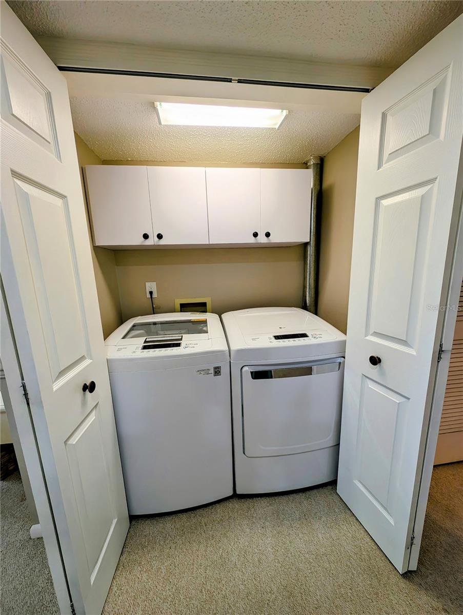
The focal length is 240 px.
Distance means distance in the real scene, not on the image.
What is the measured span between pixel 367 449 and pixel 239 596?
0.88 metres

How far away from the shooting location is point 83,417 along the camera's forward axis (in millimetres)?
920

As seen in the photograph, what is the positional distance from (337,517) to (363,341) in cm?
107

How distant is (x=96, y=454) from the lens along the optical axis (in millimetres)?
1008

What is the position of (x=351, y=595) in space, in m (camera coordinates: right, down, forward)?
(0.53, 1.27, 1.04)

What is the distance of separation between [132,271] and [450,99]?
191 centimetres

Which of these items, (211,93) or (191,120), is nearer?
(211,93)

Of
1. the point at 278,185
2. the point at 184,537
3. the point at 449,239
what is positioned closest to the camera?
the point at 449,239

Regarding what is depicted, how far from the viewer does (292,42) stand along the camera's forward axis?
2.96ft

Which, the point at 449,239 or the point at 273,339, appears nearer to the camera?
the point at 449,239

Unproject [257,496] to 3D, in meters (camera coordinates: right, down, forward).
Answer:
(0.17, 1.21, 1.51)

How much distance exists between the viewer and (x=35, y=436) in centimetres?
75

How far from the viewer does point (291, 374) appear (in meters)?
1.33

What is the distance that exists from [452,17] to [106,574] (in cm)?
256

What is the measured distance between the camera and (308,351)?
1321 millimetres

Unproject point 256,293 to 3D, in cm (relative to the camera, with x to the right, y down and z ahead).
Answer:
(22, -12, 207)

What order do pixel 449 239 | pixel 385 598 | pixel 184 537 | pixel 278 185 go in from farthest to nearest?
pixel 278 185 → pixel 184 537 → pixel 385 598 → pixel 449 239

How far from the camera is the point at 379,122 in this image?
1003 millimetres

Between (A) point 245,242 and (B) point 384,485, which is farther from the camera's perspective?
(A) point 245,242

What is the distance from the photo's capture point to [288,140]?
60.7 inches

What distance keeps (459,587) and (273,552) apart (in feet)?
2.67

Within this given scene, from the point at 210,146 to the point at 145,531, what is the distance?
237 cm

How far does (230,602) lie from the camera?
1029mm
